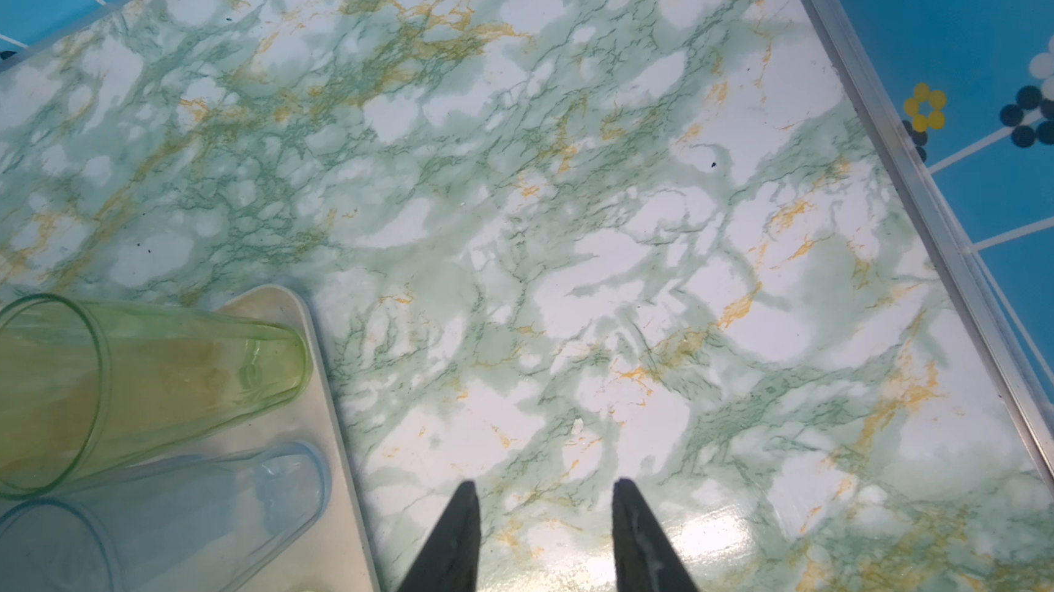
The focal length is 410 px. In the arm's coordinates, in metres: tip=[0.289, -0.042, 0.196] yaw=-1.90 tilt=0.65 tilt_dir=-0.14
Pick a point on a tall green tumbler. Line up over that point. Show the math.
Tall green tumbler: at (92, 383)
Going straight down, the gripper lands at: (574, 402)
Offset right in the picture ≈ -0.197 m
Offset up in the picture ≈ 0.018 m
Picture right, in the arm's axes = (cos(yaw), sin(yaw)) = (cos(-1.90), sin(-1.90)) = (-0.323, -0.946)
Picture up, in the arm's axes = (-sin(yaw), cos(yaw)) = (0.946, -0.323)
Move = offset right · picture right + offset up · picture up = -0.197 · (-0.323, -0.946) + 0.018 · (0.946, -0.323) = (0.081, 0.181) m
Goal = tip + move = (0.289, -0.042) + (0.081, 0.181) = (0.370, 0.139) m
Length of the move = √(0.081² + 0.181²) = 0.198 m
Lined up already (within 0.02 m)? 0.198 ≥ 0.02, so no
